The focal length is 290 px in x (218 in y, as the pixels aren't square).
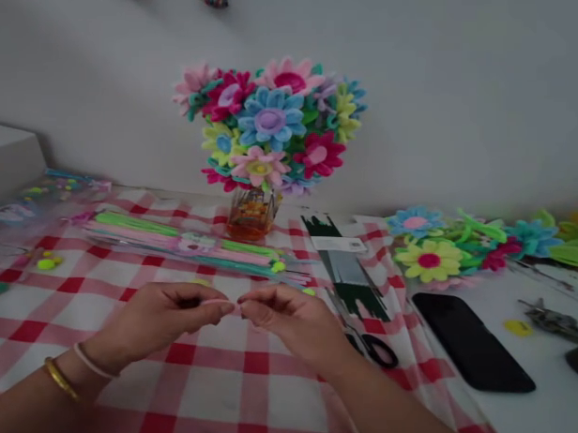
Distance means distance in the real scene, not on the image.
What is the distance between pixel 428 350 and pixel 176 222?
470 mm

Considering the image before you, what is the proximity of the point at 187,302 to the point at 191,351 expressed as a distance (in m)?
0.103

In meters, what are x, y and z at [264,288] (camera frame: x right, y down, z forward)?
(-0.024, 0.093, 0.275)

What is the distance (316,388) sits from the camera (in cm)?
29.5

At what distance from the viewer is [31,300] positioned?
0.978ft

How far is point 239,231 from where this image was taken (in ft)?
1.694

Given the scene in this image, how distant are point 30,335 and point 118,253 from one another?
0.177 m

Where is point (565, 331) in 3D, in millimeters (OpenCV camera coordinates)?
(421, 240, 504)

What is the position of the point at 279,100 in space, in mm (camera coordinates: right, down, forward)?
(-14, -164, 338)

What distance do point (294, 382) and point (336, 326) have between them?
0.116m

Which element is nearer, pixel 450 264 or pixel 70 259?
pixel 70 259

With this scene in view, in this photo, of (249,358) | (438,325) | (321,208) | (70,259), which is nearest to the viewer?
(249,358)

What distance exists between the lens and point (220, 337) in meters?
0.325

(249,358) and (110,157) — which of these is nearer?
(249,358)

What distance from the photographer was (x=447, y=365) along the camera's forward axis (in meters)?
0.378

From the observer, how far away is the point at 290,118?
1.153 ft

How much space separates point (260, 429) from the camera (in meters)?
0.245

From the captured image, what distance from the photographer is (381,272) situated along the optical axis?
0.541 meters

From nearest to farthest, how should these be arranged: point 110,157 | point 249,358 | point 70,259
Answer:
point 249,358
point 70,259
point 110,157

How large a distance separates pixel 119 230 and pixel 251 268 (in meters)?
0.224

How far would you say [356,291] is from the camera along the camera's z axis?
0.481m

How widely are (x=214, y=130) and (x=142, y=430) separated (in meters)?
0.438

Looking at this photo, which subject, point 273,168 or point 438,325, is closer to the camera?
point 273,168
